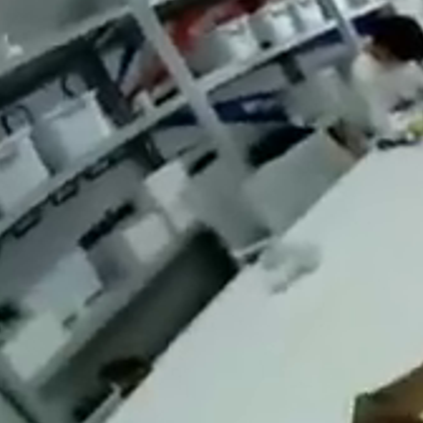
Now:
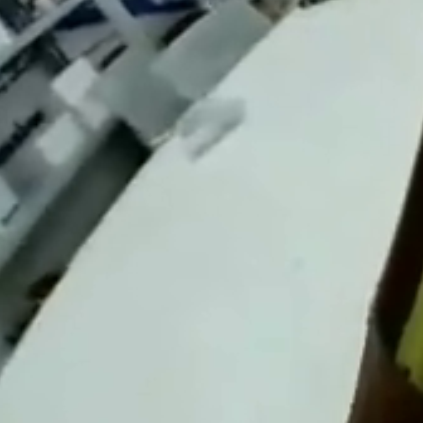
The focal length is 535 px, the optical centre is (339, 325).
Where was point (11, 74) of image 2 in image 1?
[106, 163]
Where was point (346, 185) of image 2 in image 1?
[392, 349]
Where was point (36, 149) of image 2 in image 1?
[124, 240]
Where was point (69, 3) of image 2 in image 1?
[167, 107]
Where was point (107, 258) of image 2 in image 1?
[187, 371]
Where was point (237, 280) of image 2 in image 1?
[297, 418]
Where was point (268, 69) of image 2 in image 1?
[344, 213]
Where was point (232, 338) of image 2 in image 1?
out of view
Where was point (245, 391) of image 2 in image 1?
out of view
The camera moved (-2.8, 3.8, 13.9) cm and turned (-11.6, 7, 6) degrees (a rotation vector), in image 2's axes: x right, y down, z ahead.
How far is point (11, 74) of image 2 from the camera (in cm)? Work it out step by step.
Match in image 1: (106, 163)
Lens distortion: too large to triangulate
Depth ≈ 215.6 cm
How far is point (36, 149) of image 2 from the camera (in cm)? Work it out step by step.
Match in image 1: (124, 240)
Lens distortion: too large to triangulate
Depth ≈ 189.8 cm
